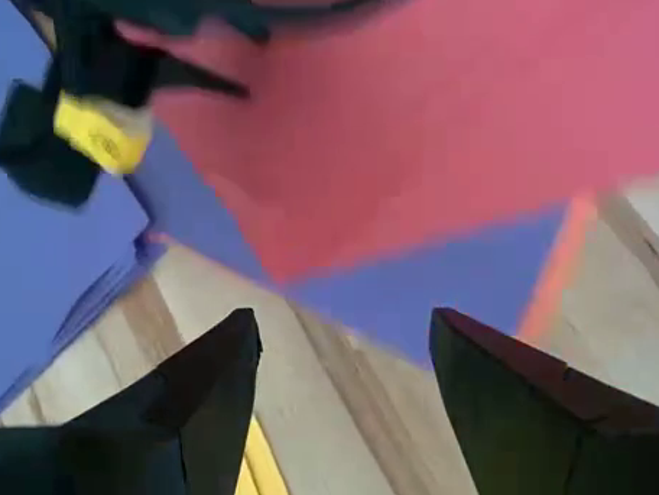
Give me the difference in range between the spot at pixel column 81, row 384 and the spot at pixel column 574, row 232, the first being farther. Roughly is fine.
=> 4 inches.
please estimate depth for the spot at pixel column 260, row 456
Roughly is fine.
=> 10 inches.
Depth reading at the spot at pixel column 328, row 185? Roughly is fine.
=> 9 inches.
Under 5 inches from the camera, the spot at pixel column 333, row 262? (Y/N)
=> N.
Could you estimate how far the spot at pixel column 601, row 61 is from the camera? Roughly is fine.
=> 8 inches.
